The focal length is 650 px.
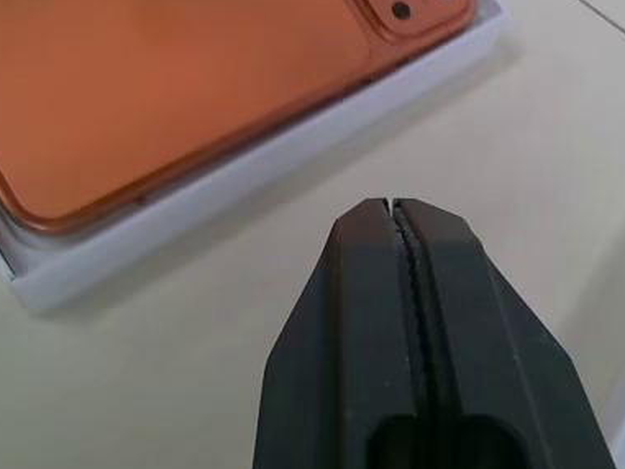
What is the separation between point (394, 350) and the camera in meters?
0.065

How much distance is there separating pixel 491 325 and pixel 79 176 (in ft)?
0.414

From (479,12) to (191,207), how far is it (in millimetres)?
127

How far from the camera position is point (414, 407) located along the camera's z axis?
0.198ft

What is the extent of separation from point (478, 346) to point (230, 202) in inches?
5.10

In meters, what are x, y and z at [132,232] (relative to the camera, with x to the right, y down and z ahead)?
(-0.046, -0.001, 0.168)

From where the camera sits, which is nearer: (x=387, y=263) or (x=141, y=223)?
(x=387, y=263)

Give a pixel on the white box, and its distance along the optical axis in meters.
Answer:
(230, 169), 0.179 meters

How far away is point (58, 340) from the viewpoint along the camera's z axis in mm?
163

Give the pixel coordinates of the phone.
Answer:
(171, 22)

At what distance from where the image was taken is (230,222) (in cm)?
18.4

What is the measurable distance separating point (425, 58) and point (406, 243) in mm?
142

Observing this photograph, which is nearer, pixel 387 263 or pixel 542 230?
pixel 387 263

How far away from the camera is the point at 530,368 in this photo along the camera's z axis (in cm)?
6.4

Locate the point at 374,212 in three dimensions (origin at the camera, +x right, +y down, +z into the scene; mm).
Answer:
(8, -3, 87)

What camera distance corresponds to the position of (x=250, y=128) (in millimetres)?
180

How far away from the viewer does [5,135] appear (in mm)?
161

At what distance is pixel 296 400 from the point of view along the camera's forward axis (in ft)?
0.212
